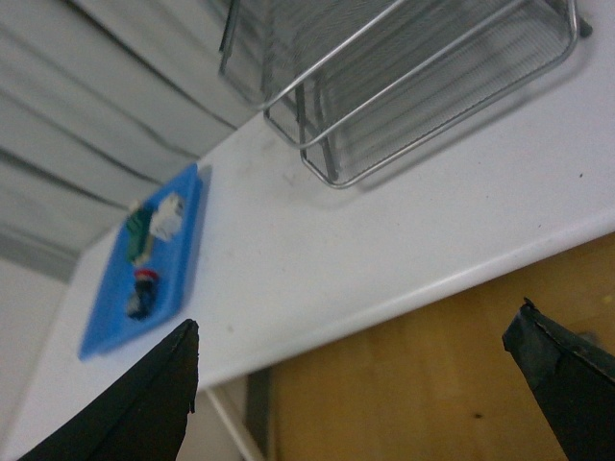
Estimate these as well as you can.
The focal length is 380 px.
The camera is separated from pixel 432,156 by 415mm.
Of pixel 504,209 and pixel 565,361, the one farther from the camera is pixel 504,209.
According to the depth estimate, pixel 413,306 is 354mm from the camera.
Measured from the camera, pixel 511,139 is 361mm away.
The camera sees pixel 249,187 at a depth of 625mm.
